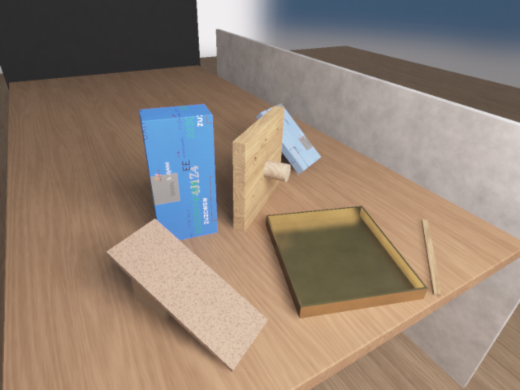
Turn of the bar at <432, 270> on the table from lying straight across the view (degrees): 73 deg
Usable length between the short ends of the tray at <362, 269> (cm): 22.9 cm
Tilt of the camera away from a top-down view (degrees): 58 deg
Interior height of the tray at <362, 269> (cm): 2.1 cm
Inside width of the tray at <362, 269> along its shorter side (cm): 20.5 cm
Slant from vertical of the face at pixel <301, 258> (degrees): 90 deg
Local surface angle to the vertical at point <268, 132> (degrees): 0 deg
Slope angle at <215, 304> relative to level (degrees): 26 deg
